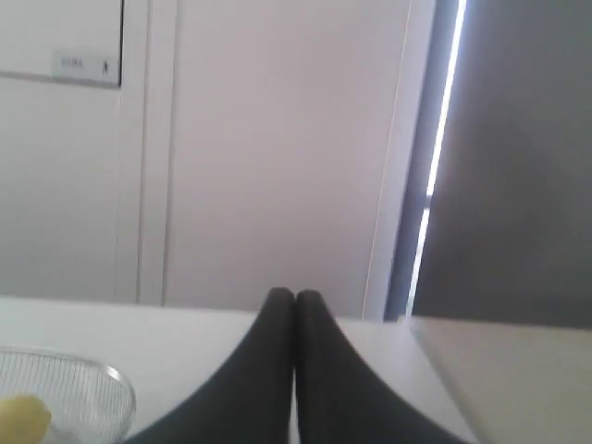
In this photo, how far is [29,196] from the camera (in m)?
1.018

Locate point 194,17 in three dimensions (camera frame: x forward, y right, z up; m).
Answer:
(0.957, -0.208, 0.384)

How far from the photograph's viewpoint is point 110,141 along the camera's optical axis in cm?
100.3

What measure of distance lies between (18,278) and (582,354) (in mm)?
1155

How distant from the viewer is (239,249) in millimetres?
1066

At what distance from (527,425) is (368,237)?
21.24 inches

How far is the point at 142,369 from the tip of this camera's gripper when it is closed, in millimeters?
591

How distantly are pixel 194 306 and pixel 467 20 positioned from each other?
0.873 meters

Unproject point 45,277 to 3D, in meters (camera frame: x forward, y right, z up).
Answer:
(1.062, -0.574, -0.177)

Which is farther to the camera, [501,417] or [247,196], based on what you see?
[247,196]

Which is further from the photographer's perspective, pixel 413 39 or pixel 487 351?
pixel 413 39

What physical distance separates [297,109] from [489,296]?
61.0cm

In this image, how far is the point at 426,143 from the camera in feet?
3.310

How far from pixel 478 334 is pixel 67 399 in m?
0.663

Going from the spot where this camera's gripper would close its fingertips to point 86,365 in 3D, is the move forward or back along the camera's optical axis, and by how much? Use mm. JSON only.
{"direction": "forward", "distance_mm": 400}

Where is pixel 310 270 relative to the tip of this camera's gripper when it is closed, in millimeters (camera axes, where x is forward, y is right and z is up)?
(966, 38, -133)

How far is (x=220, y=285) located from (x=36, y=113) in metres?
0.551

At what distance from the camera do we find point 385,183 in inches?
40.75

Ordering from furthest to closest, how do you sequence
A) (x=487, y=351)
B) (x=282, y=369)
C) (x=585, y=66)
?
1. (x=585, y=66)
2. (x=487, y=351)
3. (x=282, y=369)

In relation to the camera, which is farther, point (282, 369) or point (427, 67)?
point (427, 67)

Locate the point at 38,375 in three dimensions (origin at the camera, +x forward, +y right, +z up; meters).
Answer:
(0.528, -0.294, -0.199)

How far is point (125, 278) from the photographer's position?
1.072 metres

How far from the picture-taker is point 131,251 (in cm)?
105.7

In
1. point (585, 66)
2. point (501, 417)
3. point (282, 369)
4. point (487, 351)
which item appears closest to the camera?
point (282, 369)

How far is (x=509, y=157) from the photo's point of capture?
3.220 feet

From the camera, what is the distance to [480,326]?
0.859 m

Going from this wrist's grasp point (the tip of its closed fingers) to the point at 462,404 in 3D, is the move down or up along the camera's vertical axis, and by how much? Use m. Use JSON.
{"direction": "down", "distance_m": 0.236}
